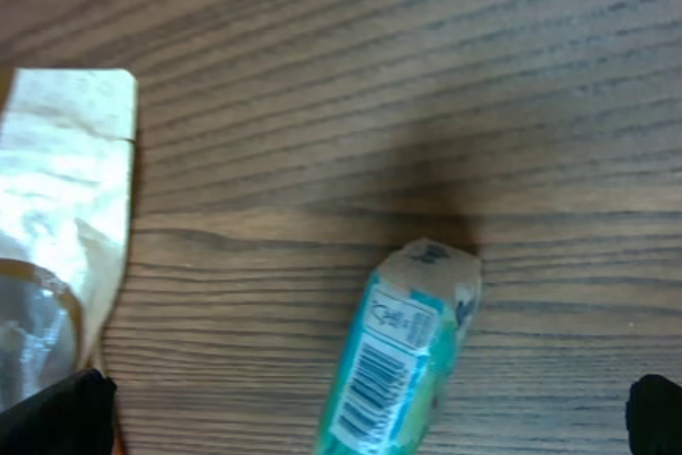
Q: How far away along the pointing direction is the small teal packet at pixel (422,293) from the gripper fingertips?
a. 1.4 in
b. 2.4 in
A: a
